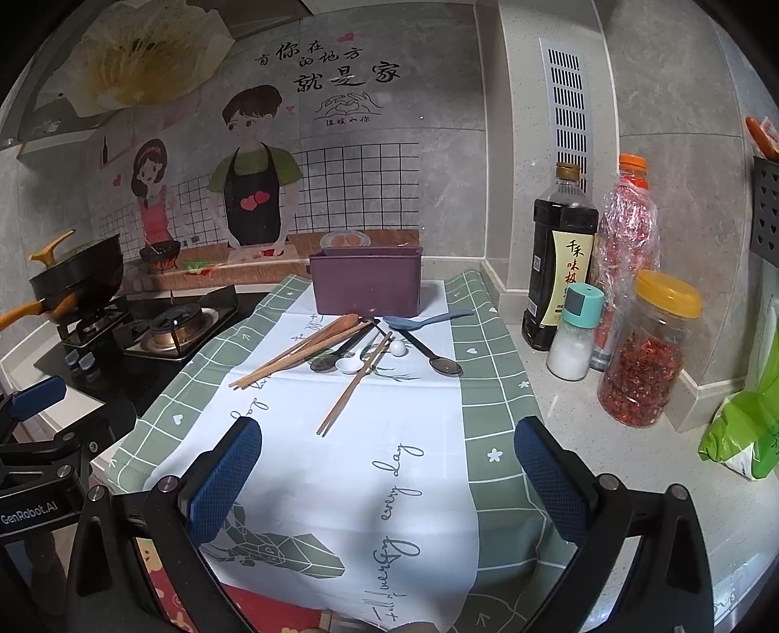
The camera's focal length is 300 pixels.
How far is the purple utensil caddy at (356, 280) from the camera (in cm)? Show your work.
True size ≈ 18.1 cm
Endpoints: (313, 280), (420, 281)
Apparent size = √((420 − 313)² + (281 − 280)²) = 107 px
Depth = focal length × true size / apparent size = 300 × 18.1 / 107 = 50.7 cm
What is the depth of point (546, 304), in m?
0.368
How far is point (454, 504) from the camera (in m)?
0.191
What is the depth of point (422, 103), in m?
0.484
